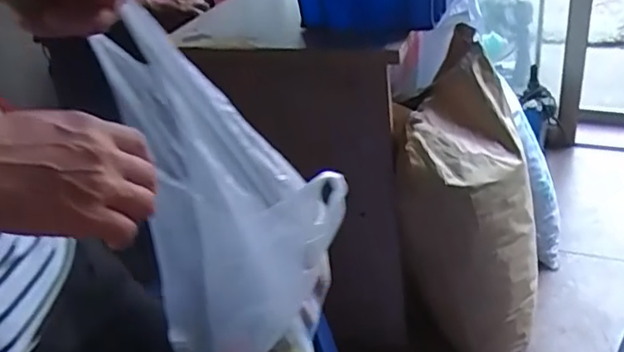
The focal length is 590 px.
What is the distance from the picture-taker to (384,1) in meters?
0.995

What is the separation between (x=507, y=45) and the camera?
2.477 m

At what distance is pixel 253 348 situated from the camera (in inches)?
21.74

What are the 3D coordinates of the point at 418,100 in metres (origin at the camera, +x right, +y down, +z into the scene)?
(0.215, -0.151, 1.178)

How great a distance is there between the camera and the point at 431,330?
1.284 m

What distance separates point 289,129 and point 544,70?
1.481m

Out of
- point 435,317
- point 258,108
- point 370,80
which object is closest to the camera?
point 370,80

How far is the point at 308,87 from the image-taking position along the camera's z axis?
42.44 inches

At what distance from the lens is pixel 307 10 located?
1.127m

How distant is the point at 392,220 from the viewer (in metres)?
1.192

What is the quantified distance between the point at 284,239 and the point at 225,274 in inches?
2.50

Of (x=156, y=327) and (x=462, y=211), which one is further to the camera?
(x=462, y=211)

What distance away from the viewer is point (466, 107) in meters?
1.190

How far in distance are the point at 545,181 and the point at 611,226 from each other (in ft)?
1.353

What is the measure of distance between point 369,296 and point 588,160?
43.68 inches

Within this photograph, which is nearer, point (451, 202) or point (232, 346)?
point (232, 346)

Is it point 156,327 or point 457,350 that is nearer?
point 156,327

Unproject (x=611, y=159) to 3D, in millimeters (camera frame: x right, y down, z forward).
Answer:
(1029, -58, 1931)

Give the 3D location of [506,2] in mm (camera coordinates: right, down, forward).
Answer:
(811, -722, 2415)

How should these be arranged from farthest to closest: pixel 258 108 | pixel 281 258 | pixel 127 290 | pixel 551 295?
pixel 551 295 > pixel 258 108 > pixel 127 290 > pixel 281 258

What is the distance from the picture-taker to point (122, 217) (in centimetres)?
35.6

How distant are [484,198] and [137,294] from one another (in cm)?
70.0

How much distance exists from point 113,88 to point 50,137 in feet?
0.758
